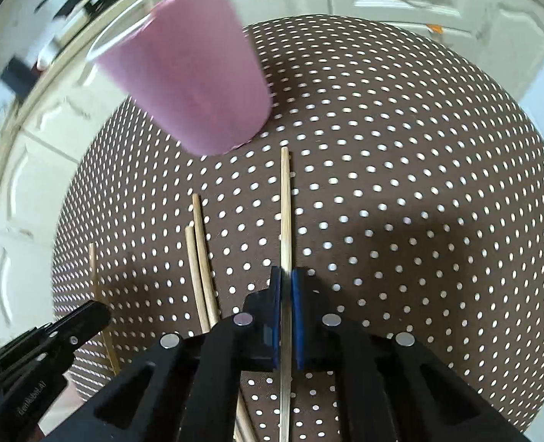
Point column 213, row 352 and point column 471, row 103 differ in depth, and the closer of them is point column 213, row 352.
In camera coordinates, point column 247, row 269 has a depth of 14 centimeters.
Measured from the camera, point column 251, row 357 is 7 centimeters away.
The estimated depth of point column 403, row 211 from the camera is 12 centimeters.
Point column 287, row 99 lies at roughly 16 centimeters from the camera.
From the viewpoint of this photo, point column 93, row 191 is 20 centimeters away.
